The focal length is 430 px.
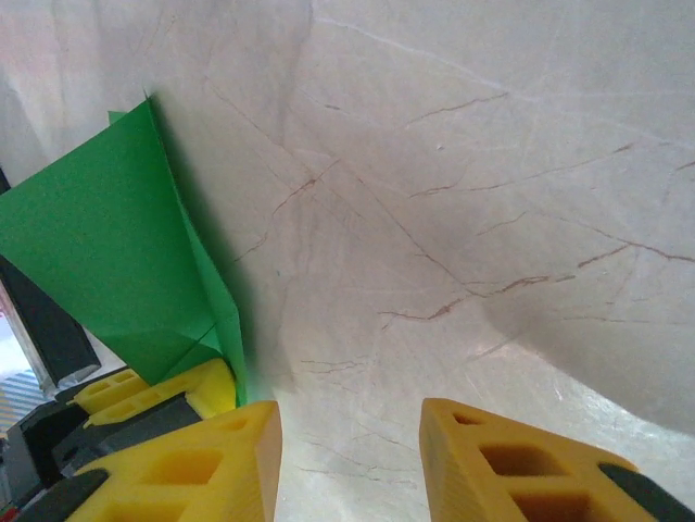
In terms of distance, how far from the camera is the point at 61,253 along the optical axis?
16.4 centimetres

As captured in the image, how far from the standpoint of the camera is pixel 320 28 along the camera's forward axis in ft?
0.353

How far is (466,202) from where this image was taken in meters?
0.097

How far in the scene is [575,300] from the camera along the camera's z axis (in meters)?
0.088

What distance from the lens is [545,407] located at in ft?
0.333

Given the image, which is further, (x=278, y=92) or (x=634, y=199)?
(x=278, y=92)

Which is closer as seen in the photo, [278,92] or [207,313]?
[278,92]

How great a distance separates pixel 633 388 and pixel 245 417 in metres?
0.078

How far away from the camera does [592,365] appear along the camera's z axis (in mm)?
90

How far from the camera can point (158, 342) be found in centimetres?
19.0

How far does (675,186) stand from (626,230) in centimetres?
1.0

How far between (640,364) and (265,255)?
0.390 ft

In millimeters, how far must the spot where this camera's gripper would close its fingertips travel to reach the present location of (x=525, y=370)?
44

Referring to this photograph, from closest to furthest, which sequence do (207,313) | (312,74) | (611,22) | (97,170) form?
(611,22), (312,74), (97,170), (207,313)

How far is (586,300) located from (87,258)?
173mm

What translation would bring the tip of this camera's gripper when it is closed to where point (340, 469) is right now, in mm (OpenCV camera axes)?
(-2, 52, 85)

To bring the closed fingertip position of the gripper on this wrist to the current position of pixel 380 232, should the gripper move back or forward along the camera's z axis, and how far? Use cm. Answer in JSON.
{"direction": "forward", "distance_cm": 2.5}

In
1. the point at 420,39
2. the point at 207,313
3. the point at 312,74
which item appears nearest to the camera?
the point at 420,39

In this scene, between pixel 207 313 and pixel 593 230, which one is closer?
pixel 593 230

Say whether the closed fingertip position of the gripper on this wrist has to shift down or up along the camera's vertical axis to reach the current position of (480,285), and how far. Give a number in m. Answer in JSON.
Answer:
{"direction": "up", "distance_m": 0.030}

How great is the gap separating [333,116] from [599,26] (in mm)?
63

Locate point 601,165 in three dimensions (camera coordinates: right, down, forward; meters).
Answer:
(0.047, -0.017, 0.076)

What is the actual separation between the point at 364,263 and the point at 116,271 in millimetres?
111

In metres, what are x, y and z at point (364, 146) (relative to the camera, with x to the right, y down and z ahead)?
(0.006, -0.030, 0.111)

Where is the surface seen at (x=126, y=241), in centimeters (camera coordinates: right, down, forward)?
(-8.9, -0.9, 17.5)

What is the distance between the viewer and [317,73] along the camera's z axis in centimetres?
11.3

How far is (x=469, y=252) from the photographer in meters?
0.101
